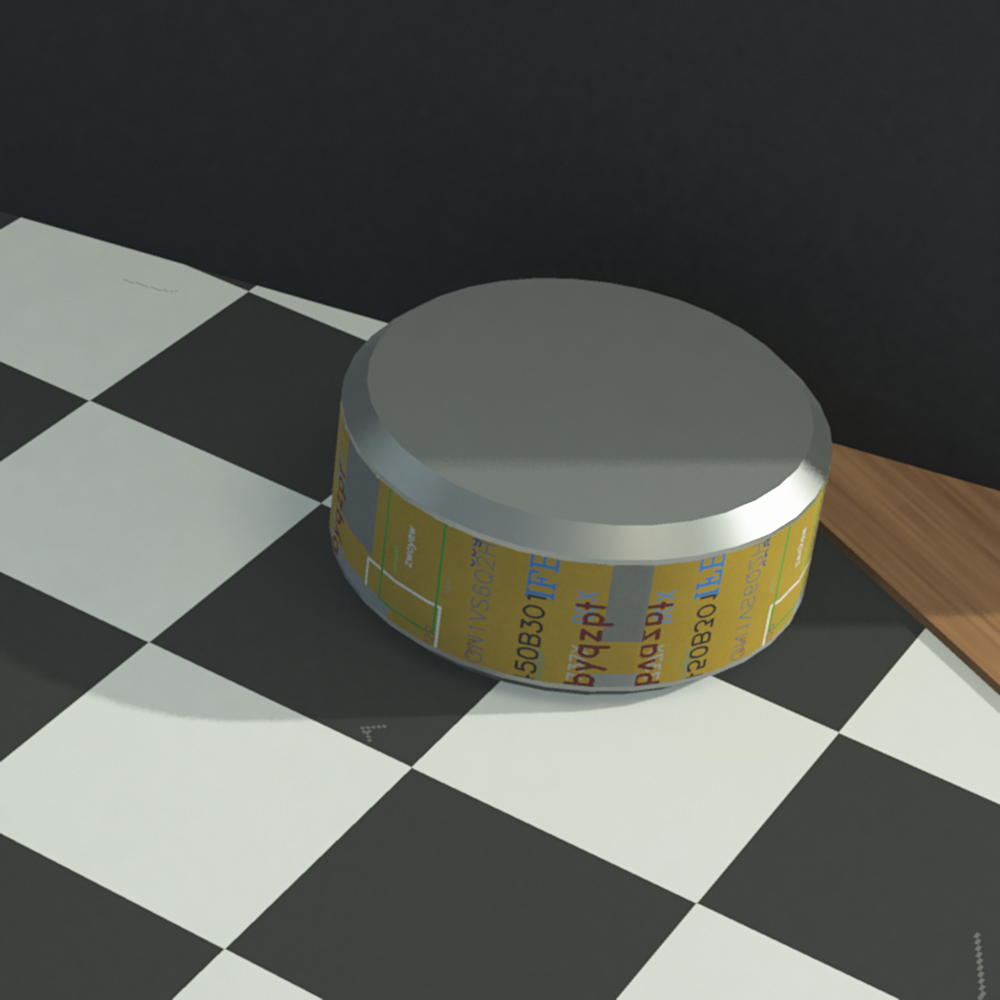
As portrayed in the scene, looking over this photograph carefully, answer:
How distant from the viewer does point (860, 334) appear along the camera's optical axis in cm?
53.8

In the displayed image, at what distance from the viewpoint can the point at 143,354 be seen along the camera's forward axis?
55.5cm

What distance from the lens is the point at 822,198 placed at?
0.527 meters

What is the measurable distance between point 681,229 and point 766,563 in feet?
0.287

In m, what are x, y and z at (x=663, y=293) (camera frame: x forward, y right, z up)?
(0.549, 0.031, 0.039)

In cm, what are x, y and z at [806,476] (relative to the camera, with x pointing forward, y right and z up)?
(48.5, 5.1, 0.4)

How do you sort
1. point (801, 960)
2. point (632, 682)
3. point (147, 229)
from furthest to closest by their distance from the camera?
1. point (147, 229)
2. point (632, 682)
3. point (801, 960)

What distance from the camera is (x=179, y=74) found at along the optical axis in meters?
0.561

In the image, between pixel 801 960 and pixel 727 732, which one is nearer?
pixel 801 960

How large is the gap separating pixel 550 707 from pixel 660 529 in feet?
0.123

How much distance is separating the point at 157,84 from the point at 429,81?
0.058m

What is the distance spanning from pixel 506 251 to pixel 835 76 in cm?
7.7

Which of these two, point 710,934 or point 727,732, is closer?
point 710,934

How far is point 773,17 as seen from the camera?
1.679ft

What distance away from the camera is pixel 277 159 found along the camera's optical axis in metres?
0.564

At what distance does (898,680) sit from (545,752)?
6.7 cm

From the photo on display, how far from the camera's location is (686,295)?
54.7cm

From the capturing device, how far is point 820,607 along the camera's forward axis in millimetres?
512

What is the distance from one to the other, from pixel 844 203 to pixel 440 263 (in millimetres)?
83

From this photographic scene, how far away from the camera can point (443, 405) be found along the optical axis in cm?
48.8

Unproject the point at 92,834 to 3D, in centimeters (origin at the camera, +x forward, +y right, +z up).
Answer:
(44.3, -6.2, -5.1)

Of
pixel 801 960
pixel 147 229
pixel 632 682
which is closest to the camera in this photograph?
pixel 801 960
